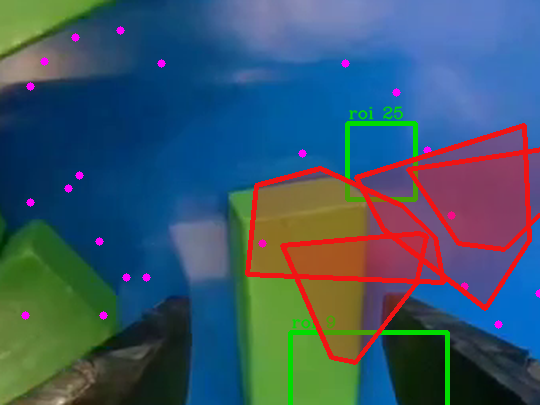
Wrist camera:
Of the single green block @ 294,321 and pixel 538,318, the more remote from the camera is pixel 538,318.
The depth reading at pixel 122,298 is 118 mm.
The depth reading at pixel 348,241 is 99 mm.
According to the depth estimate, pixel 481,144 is 122 mm from the camera.
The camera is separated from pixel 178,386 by 86 mm.
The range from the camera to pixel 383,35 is 109 mm.
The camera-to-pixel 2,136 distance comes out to 103 mm.
